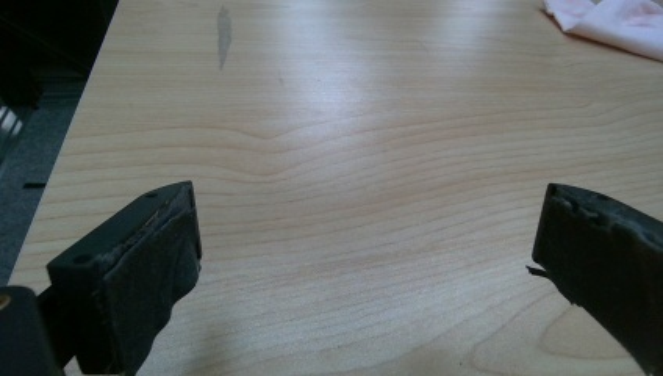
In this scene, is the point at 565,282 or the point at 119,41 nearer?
the point at 565,282

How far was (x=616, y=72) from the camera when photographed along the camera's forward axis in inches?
10.54

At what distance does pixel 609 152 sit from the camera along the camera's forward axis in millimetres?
197

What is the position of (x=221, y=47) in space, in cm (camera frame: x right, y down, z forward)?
(-7.2, -9.2, 22.1)

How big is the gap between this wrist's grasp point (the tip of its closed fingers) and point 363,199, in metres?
0.040

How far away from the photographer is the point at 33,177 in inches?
35.89

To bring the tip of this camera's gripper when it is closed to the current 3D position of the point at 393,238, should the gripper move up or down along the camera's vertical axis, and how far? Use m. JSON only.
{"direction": "down", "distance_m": 0.019}

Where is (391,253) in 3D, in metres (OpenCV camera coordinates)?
(0.024, 0.026, 0.135)

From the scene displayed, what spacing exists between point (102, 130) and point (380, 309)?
0.491 ft

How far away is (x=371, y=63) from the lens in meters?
0.231

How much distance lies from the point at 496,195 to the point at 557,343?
0.068 metres

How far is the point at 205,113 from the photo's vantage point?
0.177 meters

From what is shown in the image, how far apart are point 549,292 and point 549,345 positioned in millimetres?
22

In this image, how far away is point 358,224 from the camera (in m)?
0.142

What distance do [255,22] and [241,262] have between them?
0.644 feet

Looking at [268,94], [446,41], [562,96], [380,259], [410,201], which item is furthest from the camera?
[446,41]

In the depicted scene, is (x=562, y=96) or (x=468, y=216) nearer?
(x=468, y=216)

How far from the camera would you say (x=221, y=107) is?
18.2 centimetres

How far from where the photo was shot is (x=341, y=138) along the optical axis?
177 millimetres

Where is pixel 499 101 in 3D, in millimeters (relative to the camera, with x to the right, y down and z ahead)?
(109, -57, 219)

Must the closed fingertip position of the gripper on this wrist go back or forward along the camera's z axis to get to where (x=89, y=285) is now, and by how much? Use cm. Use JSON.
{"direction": "back", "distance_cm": 5.8}

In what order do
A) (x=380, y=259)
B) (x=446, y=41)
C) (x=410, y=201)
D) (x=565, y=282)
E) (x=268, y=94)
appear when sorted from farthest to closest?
(x=446, y=41) → (x=268, y=94) → (x=410, y=201) → (x=380, y=259) → (x=565, y=282)

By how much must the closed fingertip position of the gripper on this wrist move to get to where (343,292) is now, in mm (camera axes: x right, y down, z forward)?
(-6, 35, 11)

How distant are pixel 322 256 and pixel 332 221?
0.017 meters

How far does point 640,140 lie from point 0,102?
142.5 cm

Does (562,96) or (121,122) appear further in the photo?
(562,96)

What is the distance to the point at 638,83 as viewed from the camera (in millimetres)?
260
